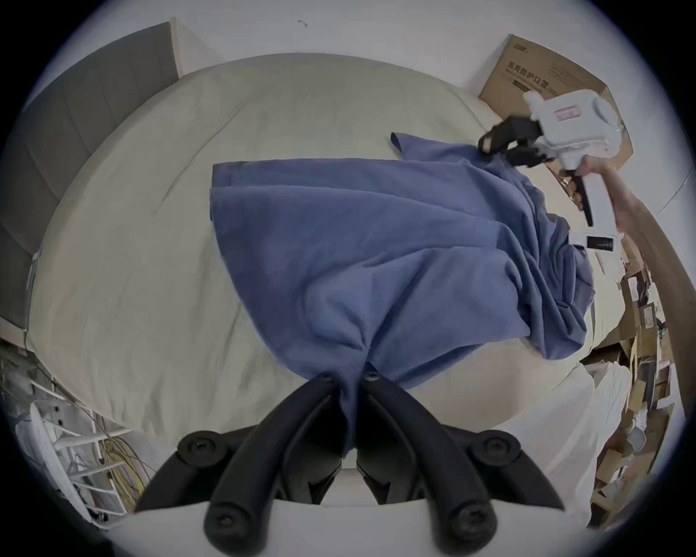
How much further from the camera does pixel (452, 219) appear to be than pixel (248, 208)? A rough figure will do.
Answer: Pixel (452, 219) sits deeper in the scene than pixel (248, 208), by 0.02 metres.
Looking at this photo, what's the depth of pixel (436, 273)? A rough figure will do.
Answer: Pixel (436, 273) is at a depth of 0.14 metres.
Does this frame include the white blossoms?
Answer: nope
